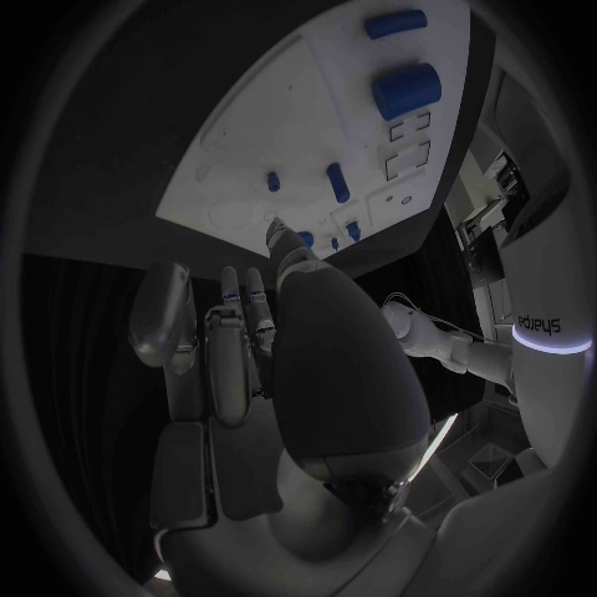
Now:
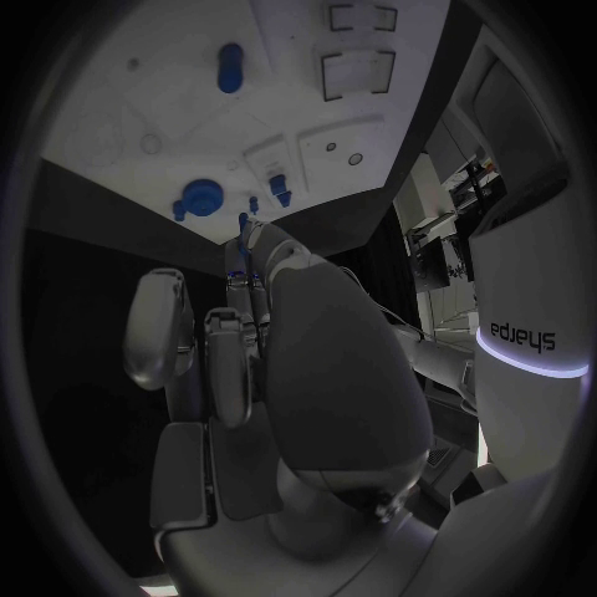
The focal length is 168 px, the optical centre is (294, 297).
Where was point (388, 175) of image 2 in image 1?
[432, 199]
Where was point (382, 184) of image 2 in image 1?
[428, 206]
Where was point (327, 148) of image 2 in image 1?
[387, 200]
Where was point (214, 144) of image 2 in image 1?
[312, 211]
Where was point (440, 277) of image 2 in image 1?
[496, 269]
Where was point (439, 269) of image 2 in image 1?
[494, 260]
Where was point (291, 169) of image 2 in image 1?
[361, 216]
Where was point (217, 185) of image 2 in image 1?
[309, 234]
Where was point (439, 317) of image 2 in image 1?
[500, 313]
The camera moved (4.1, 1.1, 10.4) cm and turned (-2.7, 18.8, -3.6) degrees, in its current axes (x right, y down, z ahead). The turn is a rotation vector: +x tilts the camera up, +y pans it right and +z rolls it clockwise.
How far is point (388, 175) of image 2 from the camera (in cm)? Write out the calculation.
Same point in image 1: (432, 199)
Lens distortion: too large to triangulate
Depth by eye ~ 26.5 cm
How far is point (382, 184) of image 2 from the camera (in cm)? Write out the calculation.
Same point in image 1: (428, 206)
Lens distortion: too large to triangulate
Depth by eye ~ 28.8 cm
